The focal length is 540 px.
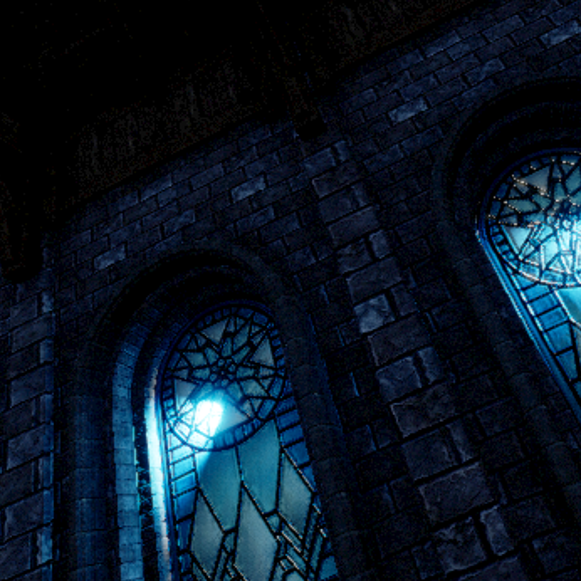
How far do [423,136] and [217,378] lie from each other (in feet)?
8.60

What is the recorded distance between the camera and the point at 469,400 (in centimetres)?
339

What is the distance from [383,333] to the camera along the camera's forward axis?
12.2 feet

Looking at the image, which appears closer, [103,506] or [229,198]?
[103,506]

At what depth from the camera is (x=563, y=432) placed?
3038 mm

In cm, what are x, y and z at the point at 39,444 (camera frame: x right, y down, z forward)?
(-186, 111, 467)

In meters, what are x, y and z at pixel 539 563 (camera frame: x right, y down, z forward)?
(1.35, 1.44, 2.97)

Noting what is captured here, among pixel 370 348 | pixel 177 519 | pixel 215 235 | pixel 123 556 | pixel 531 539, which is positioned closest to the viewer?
pixel 531 539

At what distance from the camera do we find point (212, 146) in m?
5.19

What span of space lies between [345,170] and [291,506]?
2.52 meters

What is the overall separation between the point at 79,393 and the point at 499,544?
3085 mm

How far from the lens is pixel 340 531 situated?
3227 millimetres

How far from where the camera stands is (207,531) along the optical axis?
4318mm

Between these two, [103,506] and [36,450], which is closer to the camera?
[103,506]

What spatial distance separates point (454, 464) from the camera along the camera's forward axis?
3254mm

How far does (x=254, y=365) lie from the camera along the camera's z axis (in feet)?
15.1

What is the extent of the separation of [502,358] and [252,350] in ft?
7.19

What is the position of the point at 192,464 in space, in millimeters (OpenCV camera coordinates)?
(-706, 1288, 4559)

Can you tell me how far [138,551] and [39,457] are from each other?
1095mm

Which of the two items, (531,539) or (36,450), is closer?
(531,539)

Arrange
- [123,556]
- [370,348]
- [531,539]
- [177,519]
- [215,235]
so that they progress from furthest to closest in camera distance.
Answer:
[215,235] > [177,519] > [123,556] > [370,348] > [531,539]

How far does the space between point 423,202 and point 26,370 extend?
359 centimetres

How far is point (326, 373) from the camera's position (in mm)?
3880
